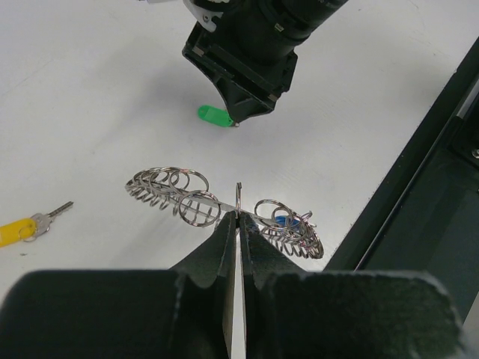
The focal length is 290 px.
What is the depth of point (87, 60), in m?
0.397
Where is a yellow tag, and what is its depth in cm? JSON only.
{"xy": [20, 229], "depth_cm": 31.9}
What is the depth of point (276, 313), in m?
0.033
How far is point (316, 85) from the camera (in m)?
0.427
